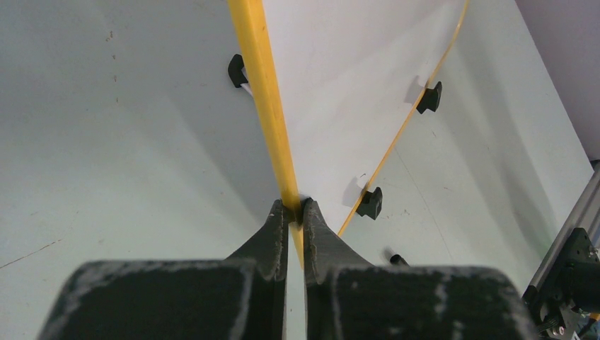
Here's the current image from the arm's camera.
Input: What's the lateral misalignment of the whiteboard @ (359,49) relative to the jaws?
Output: About 27mm to the right.
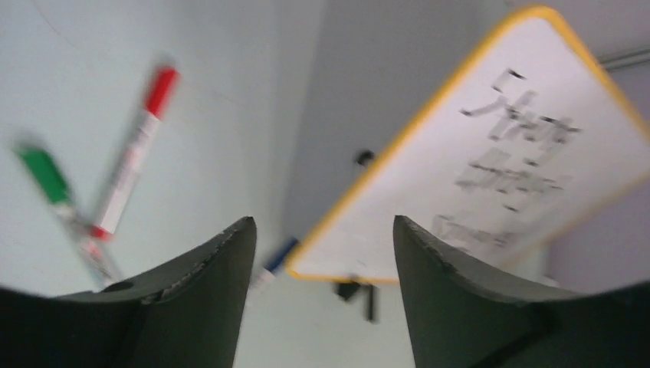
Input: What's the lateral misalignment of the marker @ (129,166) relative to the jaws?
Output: About 148mm to the left.
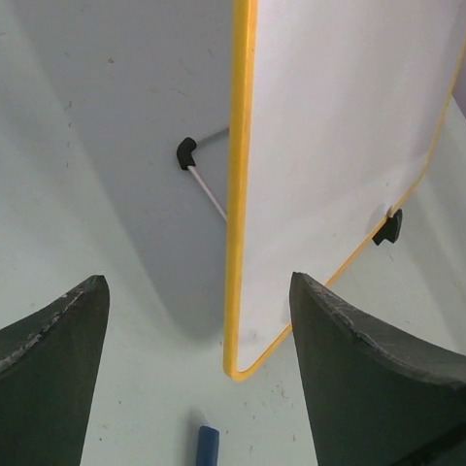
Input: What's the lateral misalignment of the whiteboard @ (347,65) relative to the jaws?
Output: About 70mm to the right.
